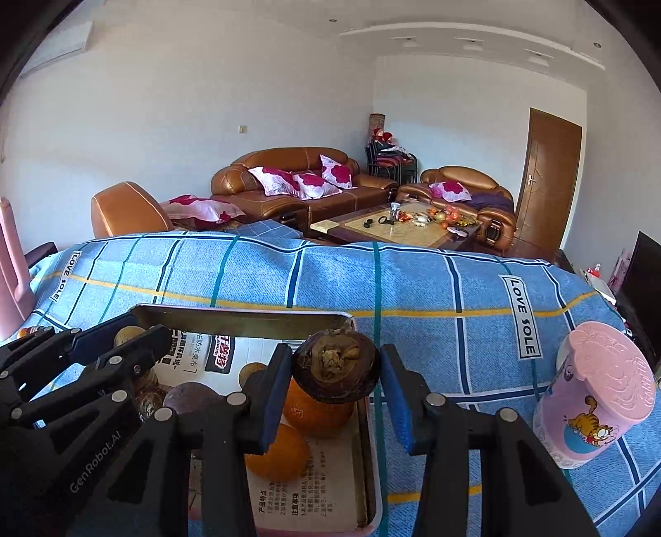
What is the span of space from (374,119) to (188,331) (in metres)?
4.593

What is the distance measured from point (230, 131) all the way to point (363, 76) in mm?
2649

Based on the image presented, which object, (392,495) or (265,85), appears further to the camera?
(265,85)

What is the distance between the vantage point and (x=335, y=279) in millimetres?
242

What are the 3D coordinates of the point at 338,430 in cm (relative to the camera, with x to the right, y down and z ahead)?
(0.4, 9.8, 15.0)

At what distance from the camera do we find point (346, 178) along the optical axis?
2853 mm

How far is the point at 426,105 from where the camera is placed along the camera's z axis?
3.135 metres

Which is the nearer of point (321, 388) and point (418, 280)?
point (321, 388)

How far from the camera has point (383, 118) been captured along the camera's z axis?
363.4 cm

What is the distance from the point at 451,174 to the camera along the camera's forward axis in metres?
3.100

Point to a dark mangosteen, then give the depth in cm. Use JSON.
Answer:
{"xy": [336, 366], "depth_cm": 10.6}

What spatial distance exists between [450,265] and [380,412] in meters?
0.159

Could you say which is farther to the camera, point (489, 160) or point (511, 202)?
point (489, 160)

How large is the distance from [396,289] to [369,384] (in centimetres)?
13.7

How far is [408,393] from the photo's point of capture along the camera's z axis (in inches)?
3.08

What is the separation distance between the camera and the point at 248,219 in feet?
5.693

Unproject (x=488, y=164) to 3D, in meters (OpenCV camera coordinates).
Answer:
(2.345, -1.815, 3.006)

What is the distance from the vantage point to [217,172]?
2189mm
